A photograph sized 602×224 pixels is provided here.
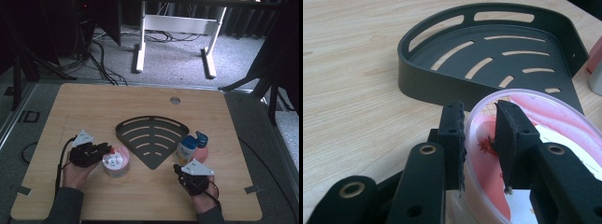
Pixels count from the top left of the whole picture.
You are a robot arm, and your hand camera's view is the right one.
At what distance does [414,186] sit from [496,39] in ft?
0.960

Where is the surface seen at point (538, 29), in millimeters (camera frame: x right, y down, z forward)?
(149, -144, 345)

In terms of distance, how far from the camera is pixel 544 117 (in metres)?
0.115

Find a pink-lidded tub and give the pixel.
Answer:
[552, 140]

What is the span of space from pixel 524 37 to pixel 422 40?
0.176 meters

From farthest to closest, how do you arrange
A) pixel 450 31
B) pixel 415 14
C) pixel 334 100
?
pixel 415 14 > pixel 450 31 > pixel 334 100

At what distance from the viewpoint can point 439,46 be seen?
265mm

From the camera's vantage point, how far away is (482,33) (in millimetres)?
308

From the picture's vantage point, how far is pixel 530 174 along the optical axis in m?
0.075

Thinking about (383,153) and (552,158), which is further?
(383,153)

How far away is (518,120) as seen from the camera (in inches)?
3.23

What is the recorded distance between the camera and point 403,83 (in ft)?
0.653

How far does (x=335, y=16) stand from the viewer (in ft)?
0.884

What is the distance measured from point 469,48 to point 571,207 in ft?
0.841

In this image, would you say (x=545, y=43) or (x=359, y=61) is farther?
(x=545, y=43)

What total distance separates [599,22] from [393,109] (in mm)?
519

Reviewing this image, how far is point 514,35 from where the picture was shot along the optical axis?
32.6 cm

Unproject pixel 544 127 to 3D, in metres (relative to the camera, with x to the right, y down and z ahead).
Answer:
(0.053, 0.009, 0.114)
